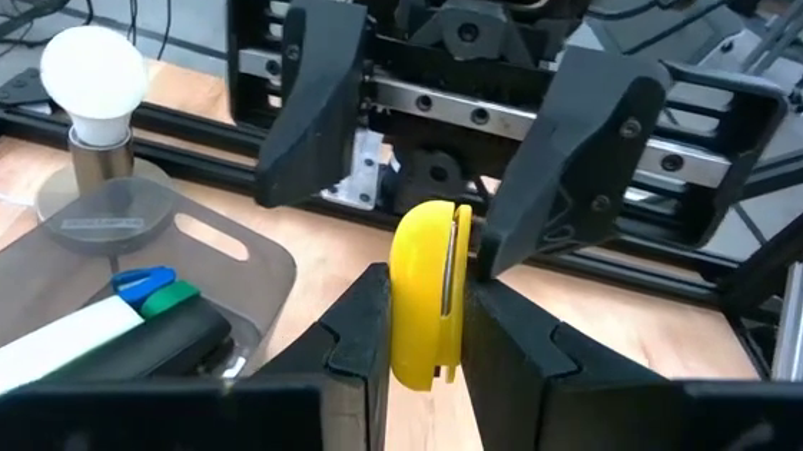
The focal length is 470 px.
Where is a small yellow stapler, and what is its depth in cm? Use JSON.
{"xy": [427, 292], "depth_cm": 9.3}
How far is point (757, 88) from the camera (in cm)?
12.9
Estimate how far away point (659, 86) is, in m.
0.12
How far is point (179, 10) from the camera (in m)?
2.25
